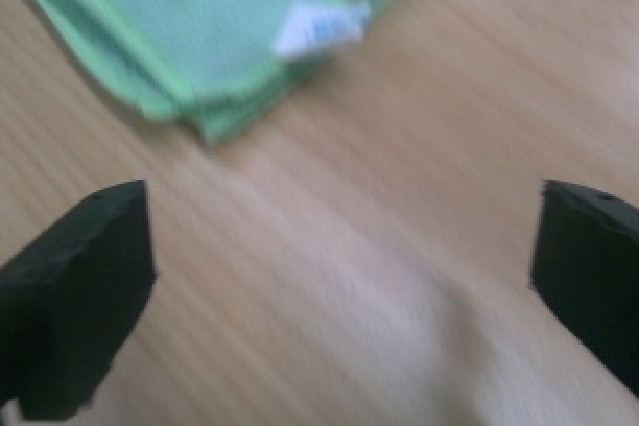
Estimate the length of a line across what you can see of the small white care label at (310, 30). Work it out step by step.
Real size ~ 2.9 cm
Edge pixels: (280, 31), (363, 29)
Apparent size = sqrt((363 - 280)**2 + (31 - 29)**2) = 83 px
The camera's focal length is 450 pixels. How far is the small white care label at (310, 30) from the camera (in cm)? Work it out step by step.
Distance from the camera = focal length * real size / apparent size = 450 * 2.9 / 83 = 15.7 cm
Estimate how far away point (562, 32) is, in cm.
17.4
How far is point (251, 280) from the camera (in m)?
0.132
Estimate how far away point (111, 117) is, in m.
0.162
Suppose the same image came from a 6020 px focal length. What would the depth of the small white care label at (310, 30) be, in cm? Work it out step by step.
Distance from the camera = focal length * real size / apparent size = 6020 * 2.9 / 83 = 210.3 cm
